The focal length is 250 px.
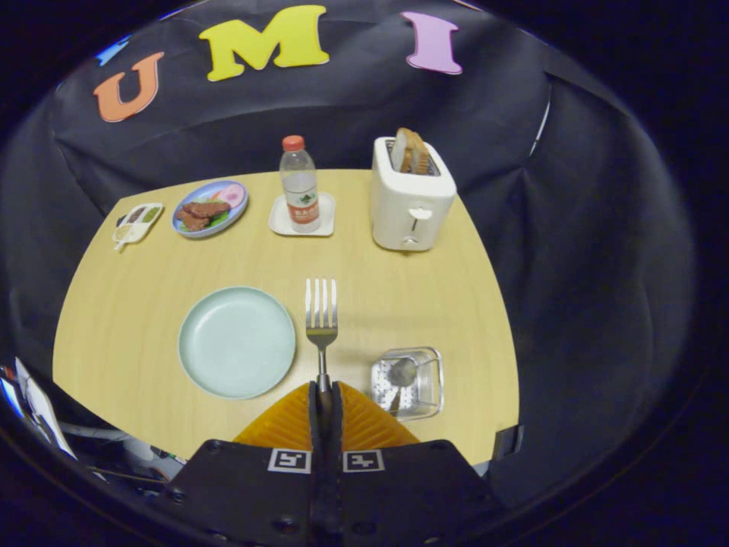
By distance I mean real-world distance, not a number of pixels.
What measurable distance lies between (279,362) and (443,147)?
0.797m

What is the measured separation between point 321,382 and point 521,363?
95.9 centimetres

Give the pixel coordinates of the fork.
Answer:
[321, 319]

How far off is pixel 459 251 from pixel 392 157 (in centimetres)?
25.8

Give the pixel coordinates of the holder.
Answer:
(437, 384)

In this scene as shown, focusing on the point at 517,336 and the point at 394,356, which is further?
the point at 517,336

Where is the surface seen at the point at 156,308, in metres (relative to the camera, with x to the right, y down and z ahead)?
(-0.408, 0.078, 0.348)

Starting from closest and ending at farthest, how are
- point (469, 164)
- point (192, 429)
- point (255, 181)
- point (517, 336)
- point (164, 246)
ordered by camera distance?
point (192, 429)
point (164, 246)
point (255, 181)
point (469, 164)
point (517, 336)

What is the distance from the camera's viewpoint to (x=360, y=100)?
1.667 feet

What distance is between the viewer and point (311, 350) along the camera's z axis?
1.167ft

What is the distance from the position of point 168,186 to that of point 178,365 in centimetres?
75.4

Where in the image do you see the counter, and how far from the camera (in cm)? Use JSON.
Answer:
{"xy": [141, 334], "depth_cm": 31.1}

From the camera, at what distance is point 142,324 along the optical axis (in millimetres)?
322

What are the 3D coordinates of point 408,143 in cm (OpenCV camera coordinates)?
(8.1, -24.8, 35.2)

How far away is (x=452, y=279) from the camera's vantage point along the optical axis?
45.8cm

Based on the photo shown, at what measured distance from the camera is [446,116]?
553 millimetres

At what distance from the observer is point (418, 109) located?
1.761 feet

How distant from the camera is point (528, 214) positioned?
2.312ft

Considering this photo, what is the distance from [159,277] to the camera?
0.386m

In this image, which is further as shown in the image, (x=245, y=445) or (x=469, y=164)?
(x=469, y=164)
